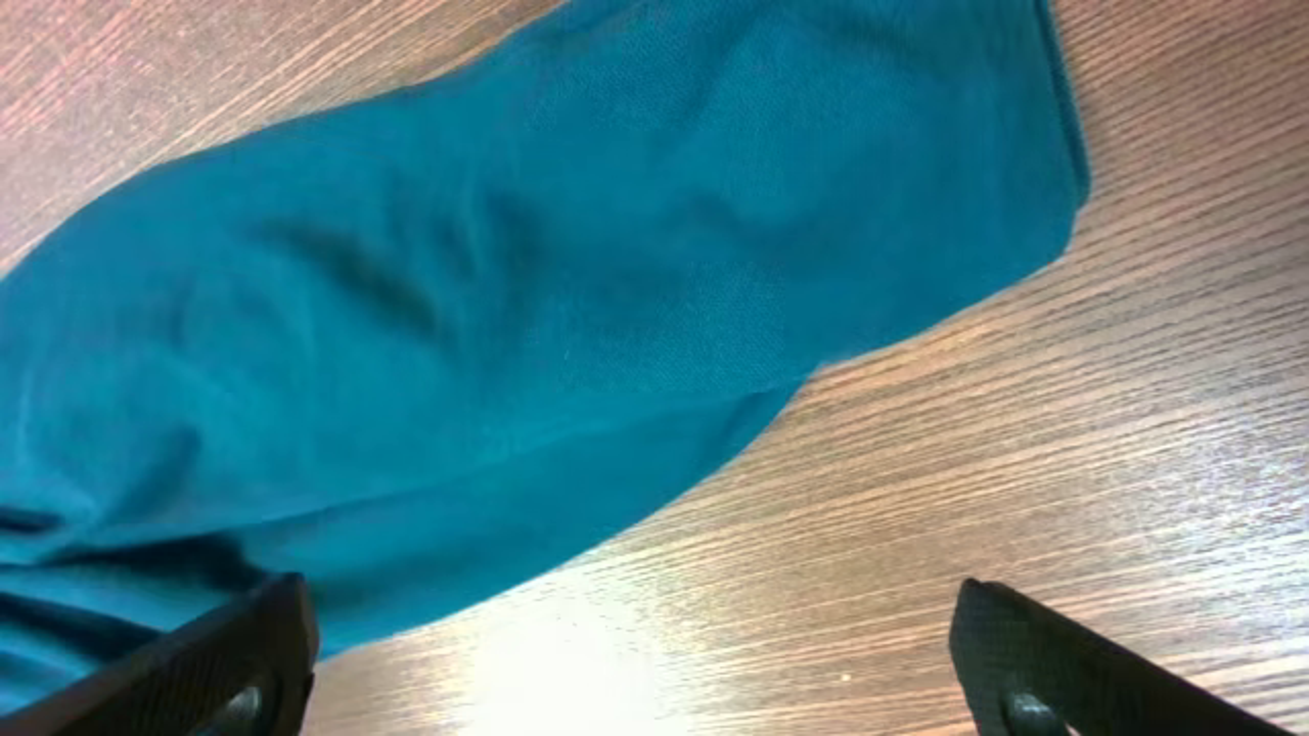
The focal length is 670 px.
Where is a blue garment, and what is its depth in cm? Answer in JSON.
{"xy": [416, 330], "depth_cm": 21.7}
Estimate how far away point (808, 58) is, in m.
0.174
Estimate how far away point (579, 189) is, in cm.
19.8
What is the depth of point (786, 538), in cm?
21.8
